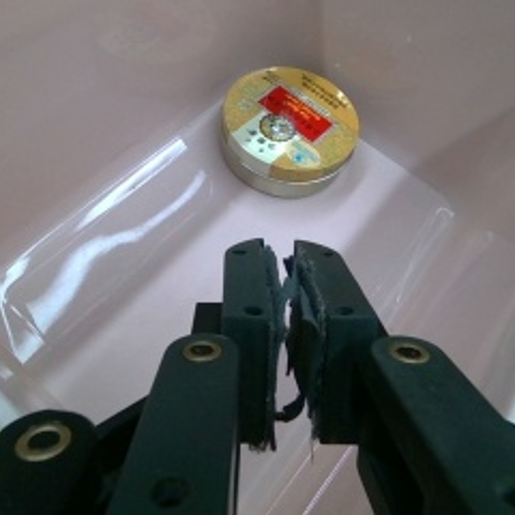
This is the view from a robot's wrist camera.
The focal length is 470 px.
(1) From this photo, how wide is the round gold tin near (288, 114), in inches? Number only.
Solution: 3
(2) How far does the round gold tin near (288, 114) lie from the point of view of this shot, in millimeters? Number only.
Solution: 233
